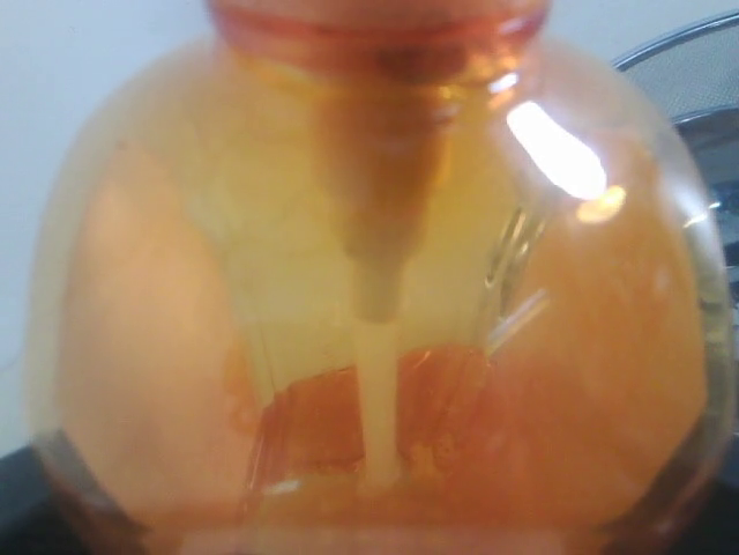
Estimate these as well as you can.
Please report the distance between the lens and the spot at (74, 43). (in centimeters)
36.8 centimeters
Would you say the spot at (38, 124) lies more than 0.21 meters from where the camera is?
yes
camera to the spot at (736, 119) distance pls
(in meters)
0.297 meters
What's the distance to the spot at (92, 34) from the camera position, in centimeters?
36.9 centimeters
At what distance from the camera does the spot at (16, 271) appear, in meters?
0.403 meters
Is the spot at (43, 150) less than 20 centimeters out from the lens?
no
